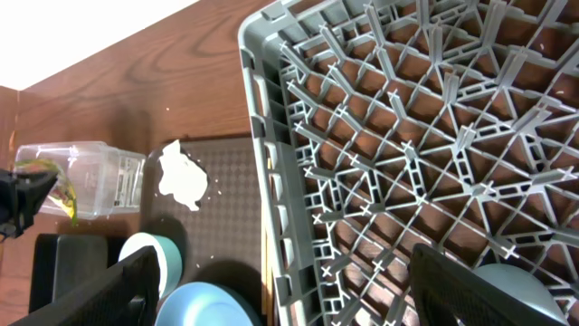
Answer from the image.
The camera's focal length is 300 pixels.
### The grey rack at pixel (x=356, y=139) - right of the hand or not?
yes

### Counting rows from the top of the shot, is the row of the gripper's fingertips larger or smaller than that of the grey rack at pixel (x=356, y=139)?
larger

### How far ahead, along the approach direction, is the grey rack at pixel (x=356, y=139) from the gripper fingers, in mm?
about 294 mm

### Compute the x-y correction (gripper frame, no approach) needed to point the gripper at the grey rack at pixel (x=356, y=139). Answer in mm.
right by 90 mm / down by 64 mm

